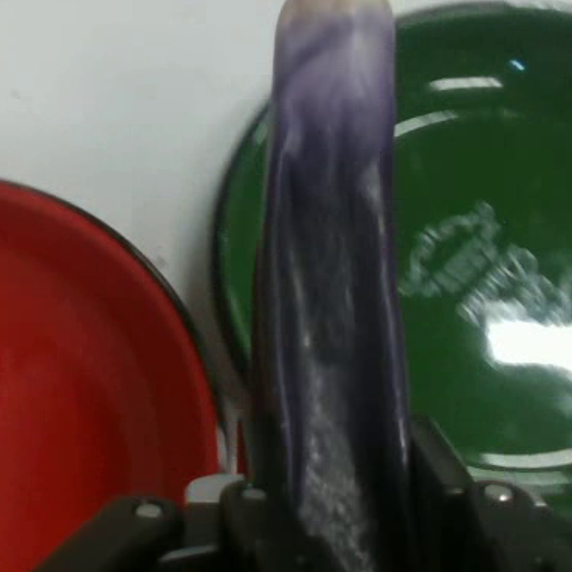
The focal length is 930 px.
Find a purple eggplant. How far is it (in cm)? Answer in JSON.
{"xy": [327, 436], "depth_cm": 16.5}
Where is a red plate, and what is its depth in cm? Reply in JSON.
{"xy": [0, 371], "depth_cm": 36.7}
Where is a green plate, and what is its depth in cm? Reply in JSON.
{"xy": [538, 127], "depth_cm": 38.8}
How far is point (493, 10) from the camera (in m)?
0.376
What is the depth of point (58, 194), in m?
0.395
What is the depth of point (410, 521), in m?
0.160
